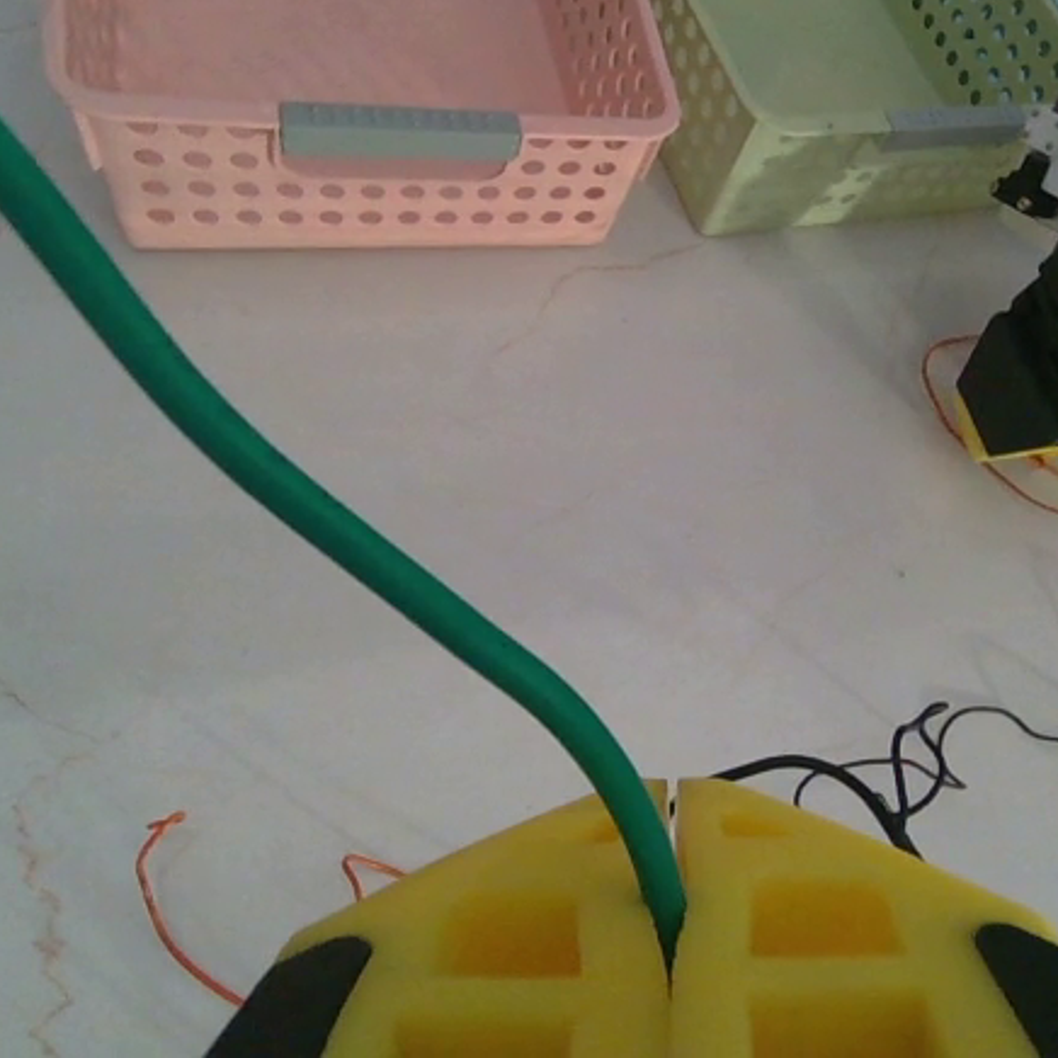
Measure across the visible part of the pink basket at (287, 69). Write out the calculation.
Real size ~ 20.6 cm
Edges: (52, 70), (666, 70)
Size in pixels = 666 - 52 = 614 px
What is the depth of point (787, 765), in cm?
34.5
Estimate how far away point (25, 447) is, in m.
0.32
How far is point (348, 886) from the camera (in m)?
0.29
